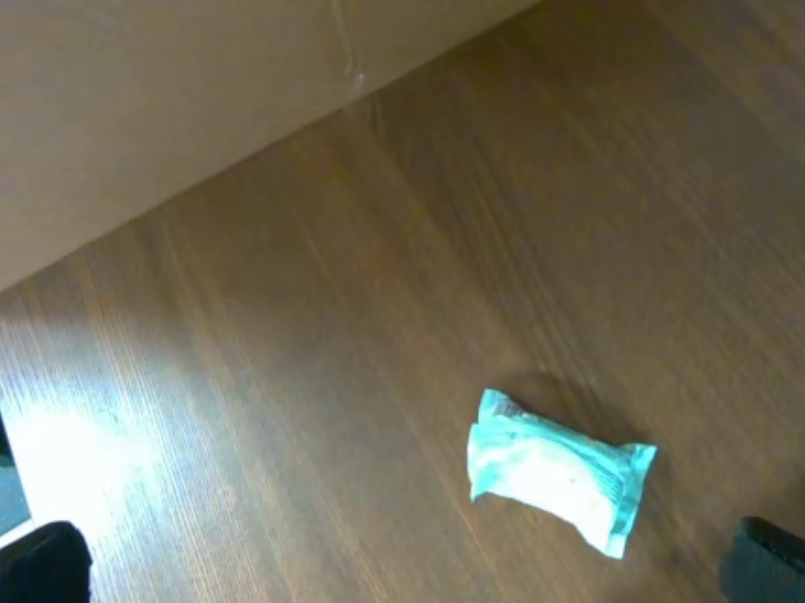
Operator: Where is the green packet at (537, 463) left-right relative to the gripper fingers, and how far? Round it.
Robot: Right 7 cm.
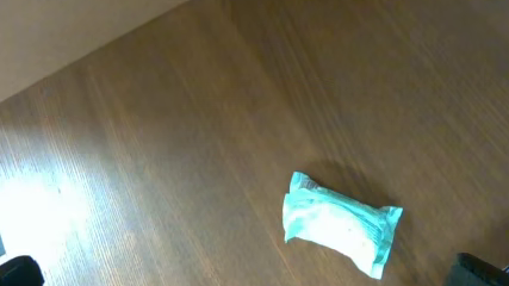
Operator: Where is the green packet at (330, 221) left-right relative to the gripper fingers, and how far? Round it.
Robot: Right 7 cm.
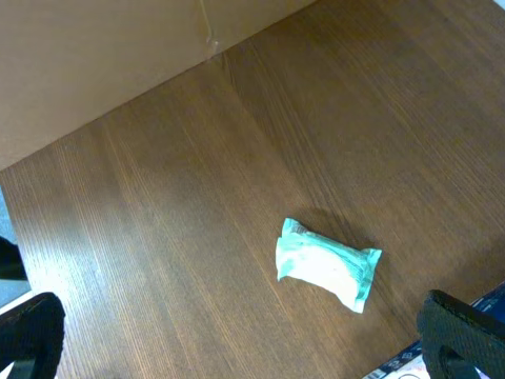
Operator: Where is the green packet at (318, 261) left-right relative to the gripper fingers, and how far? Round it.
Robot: Right 7 cm.
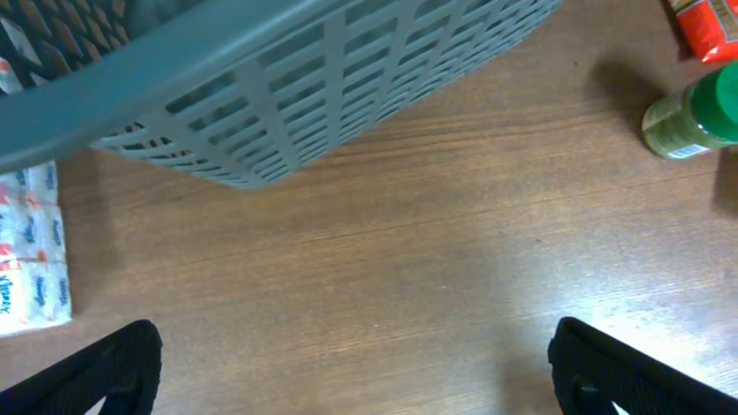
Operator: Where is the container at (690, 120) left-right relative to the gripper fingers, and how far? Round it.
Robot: Right 29 cm.
